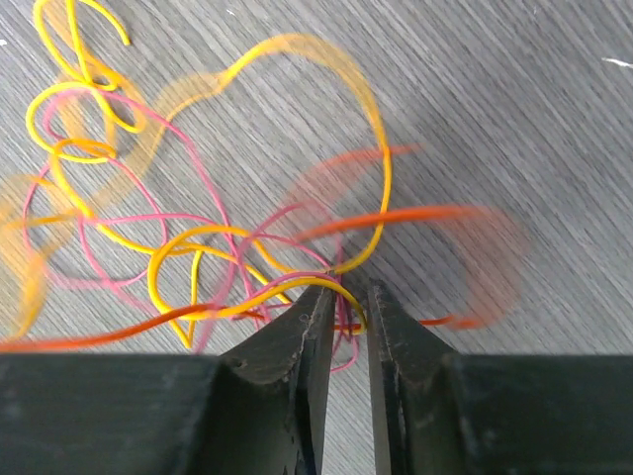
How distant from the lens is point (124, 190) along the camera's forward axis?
173mm

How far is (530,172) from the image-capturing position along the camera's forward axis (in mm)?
126

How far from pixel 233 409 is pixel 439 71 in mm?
116

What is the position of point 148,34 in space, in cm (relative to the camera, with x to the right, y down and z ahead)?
(-5.8, -7.0, 15.3)

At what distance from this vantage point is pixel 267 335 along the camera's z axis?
0.308 feet

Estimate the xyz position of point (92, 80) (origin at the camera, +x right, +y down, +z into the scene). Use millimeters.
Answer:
(-82, -58, 165)

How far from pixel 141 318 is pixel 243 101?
101 millimetres

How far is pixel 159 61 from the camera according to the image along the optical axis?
155 millimetres

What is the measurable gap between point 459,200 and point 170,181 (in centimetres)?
10.5

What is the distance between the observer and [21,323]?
209 mm

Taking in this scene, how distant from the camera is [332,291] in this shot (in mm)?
149

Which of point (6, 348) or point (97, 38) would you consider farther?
point (6, 348)

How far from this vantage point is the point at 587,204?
0.404 ft

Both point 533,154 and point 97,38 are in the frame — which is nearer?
point 533,154

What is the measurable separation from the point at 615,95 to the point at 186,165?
0.465ft

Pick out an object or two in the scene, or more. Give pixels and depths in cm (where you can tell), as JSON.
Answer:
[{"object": "grey wood-grain table", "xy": [579, 198], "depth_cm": 12.3}, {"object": "cables", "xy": [183, 237]}]

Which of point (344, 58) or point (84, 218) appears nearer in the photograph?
point (344, 58)

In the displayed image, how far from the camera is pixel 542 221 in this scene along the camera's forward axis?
0.128 meters
